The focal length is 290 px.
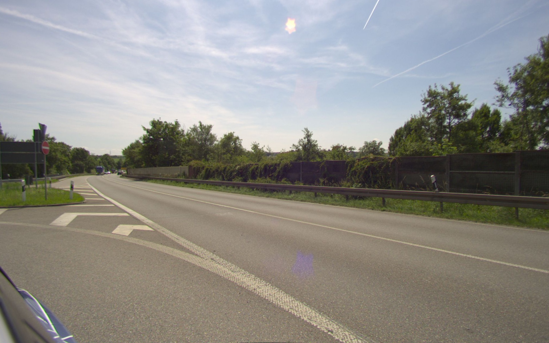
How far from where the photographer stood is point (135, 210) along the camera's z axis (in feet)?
36.2

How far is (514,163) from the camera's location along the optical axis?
8986mm

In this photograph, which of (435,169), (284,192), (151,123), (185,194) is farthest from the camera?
(151,123)

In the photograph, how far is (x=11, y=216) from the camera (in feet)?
31.8

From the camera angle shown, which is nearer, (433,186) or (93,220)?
(93,220)

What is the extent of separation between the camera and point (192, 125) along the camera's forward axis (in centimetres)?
4956

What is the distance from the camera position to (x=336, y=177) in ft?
48.6

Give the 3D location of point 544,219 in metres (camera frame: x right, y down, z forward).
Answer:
(7.23, 1.25, 7.52)

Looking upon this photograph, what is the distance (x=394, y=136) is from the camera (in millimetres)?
40548

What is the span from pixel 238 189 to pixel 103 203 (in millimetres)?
9232

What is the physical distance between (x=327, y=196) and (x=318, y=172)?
190 centimetres

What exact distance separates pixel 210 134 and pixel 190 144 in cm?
670

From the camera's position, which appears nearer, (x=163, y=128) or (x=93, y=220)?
(x=93, y=220)

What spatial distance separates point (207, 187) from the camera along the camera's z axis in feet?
82.4

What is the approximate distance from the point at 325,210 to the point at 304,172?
6151 mm

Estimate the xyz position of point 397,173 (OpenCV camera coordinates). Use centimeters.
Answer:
(543, 15, 1216)

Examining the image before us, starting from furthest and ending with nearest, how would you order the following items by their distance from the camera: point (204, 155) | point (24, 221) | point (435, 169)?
point (204, 155), point (435, 169), point (24, 221)

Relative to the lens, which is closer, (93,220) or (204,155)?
(93,220)

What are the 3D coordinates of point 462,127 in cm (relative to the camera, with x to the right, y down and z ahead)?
(1425, -314, 2117)

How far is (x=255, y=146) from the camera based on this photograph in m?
38.1

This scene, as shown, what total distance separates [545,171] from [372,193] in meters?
5.13

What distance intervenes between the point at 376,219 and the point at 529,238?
11.3ft

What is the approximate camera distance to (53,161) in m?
67.9
